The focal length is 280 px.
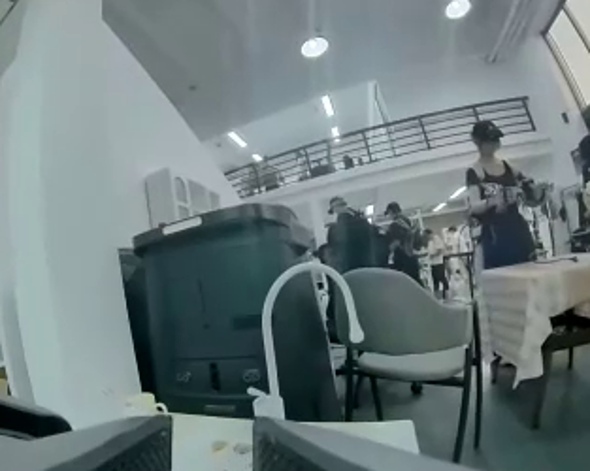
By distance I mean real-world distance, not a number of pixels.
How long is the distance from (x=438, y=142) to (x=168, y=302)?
6.46 meters

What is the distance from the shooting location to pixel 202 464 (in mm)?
423

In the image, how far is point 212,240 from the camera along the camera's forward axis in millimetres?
788

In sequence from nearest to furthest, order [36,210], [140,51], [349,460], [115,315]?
[349,460] < [36,210] < [115,315] < [140,51]

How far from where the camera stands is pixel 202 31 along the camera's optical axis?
4.13m

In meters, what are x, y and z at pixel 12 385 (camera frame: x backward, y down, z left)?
(-0.817, 0.713, 1.353)

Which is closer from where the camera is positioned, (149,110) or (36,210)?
(36,210)

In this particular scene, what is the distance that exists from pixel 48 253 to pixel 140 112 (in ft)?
8.94

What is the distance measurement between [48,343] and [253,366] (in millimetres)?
545

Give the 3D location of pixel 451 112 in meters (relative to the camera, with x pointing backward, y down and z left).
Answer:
(-5.811, -2.567, -3.300)

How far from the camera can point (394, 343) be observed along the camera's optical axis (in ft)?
2.75

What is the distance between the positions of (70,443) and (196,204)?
275.8 cm

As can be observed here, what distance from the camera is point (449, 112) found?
578.7 centimetres

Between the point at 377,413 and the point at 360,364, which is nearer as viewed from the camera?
the point at 360,364

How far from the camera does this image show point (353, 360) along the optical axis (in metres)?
1.12

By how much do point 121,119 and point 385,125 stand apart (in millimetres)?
5339

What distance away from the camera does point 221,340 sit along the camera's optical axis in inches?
29.63

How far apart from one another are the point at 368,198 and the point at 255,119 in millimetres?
2921

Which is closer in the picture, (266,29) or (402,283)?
(402,283)

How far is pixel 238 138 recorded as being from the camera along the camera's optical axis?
6.25m

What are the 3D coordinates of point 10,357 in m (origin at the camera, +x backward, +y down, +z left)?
(-0.853, 0.567, 1.365)

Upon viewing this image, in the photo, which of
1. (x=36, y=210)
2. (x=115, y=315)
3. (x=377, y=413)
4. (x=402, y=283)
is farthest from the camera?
(x=377, y=413)

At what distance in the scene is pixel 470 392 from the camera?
0.85 m
